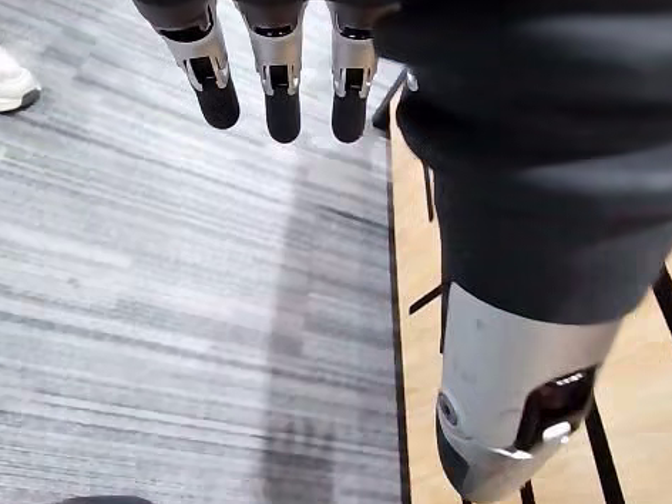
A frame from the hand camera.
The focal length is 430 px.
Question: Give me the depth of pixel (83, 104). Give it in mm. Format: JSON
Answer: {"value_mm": 718}

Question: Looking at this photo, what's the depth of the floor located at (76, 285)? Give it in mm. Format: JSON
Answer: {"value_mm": 576}

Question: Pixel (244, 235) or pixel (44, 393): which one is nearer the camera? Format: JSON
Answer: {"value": "pixel (44, 393)"}

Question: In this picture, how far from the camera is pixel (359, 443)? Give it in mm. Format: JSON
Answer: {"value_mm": 636}

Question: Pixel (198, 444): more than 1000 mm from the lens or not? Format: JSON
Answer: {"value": false}

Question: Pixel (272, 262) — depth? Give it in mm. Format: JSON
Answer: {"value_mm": 721}

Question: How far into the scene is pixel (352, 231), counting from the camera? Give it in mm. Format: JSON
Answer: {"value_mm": 828}

